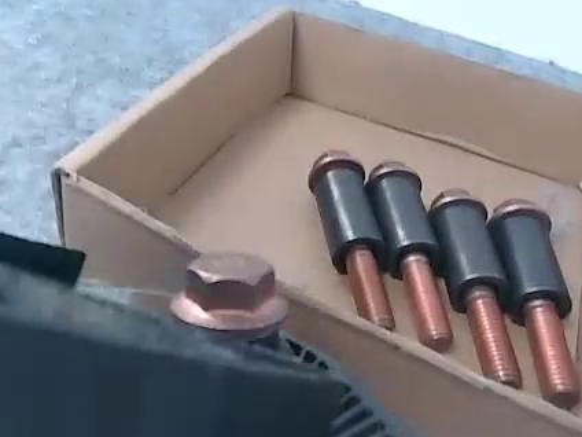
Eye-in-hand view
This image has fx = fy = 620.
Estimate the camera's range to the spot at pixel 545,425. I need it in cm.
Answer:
About 13.1 cm.
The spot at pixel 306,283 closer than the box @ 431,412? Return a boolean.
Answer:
False
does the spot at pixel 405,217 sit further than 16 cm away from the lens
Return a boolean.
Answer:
True
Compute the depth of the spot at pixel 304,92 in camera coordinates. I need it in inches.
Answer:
About 11.5 in.
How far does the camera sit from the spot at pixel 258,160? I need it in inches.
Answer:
About 9.9 in.
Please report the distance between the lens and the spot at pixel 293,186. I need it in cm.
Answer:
About 24.2 cm.
